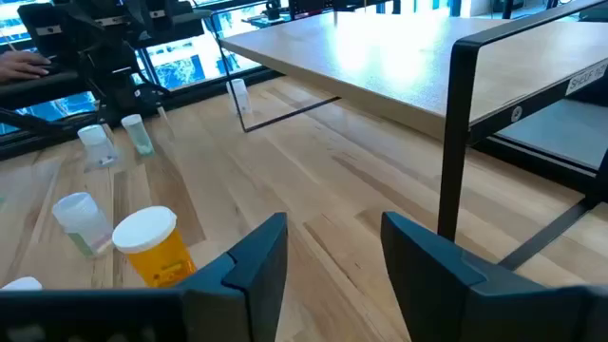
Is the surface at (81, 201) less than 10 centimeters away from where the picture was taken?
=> no
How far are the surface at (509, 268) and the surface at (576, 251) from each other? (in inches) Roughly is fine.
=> 2 inches
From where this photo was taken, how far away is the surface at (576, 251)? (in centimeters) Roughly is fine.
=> 24 centimeters
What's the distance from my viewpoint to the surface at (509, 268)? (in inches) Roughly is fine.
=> 9 inches
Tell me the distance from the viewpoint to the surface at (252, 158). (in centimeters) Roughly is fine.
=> 44 centimeters
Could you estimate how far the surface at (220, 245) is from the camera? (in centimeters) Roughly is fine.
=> 30 centimeters
